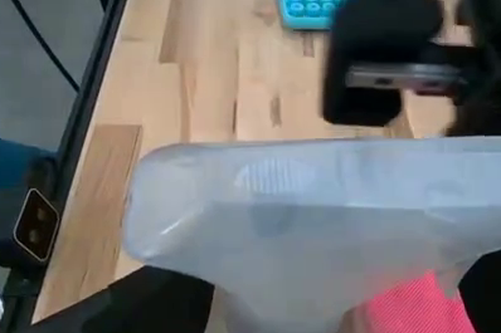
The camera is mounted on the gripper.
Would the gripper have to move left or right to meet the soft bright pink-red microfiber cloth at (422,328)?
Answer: right
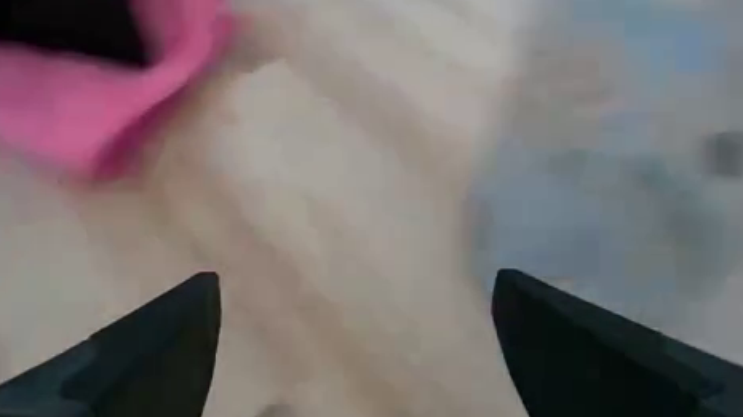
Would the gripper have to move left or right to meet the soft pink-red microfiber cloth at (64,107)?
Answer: left
